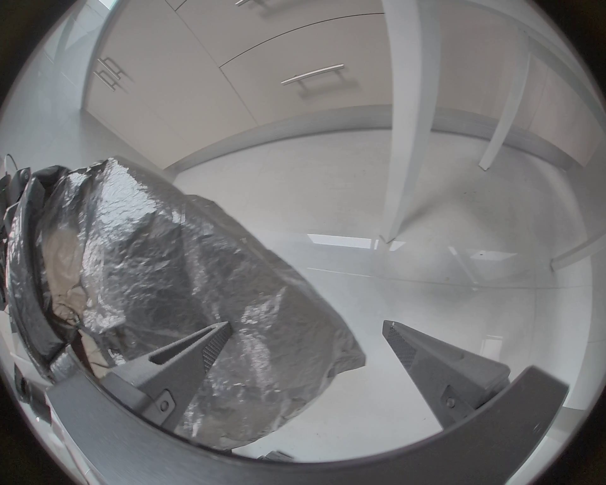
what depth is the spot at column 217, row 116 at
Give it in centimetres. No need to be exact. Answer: 43
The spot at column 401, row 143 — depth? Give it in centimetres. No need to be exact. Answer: 12
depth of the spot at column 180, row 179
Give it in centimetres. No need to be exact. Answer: 83
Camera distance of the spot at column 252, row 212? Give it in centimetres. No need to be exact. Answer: 48
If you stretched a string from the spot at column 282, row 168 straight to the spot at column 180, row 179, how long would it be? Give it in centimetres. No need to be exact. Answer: 78
